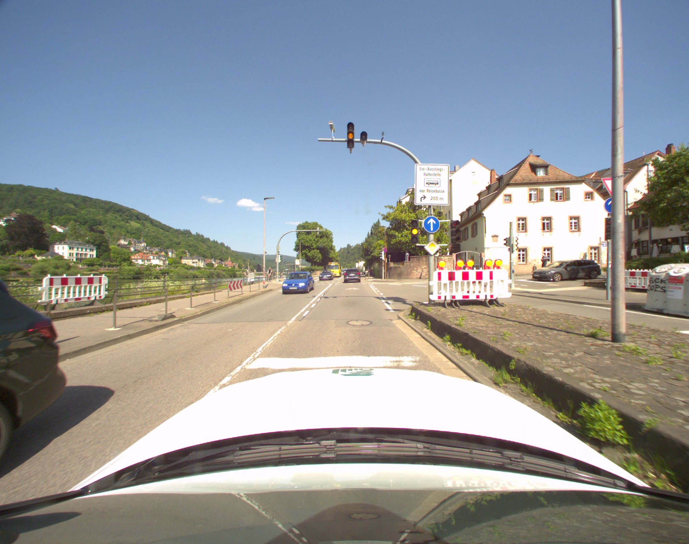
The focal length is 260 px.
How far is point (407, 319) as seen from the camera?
24.1 feet

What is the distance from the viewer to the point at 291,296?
14.7 meters

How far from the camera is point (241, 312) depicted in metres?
9.58

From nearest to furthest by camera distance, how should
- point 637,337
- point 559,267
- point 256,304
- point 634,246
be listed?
point 637,337 → point 256,304 → point 559,267 → point 634,246

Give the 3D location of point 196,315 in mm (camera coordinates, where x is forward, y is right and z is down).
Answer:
(9069, -5389, 1549)

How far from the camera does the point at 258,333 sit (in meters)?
6.28

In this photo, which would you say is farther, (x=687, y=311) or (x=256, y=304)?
(x=256, y=304)

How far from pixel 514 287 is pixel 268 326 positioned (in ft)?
49.8

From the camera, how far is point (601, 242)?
2467cm

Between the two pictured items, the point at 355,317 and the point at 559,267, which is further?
the point at 559,267

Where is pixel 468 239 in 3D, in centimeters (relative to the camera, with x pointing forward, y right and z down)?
(3193, 1480, -378)

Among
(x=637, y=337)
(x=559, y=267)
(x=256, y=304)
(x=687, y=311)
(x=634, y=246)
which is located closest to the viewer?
(x=637, y=337)

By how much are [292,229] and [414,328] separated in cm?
2719

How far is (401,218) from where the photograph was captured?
29668 millimetres

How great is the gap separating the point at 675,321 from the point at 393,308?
25.2ft

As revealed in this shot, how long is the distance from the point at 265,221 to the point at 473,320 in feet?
60.6

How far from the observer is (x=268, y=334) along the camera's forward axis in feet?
20.2

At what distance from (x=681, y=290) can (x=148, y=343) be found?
14196 millimetres

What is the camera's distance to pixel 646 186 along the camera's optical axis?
16.1 meters

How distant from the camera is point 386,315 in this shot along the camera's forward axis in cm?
844

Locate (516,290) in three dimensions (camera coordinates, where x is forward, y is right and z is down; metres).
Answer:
(14.23, 9.25, 1.09)

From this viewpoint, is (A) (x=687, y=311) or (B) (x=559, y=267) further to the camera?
(B) (x=559, y=267)

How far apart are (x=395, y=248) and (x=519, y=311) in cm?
2717
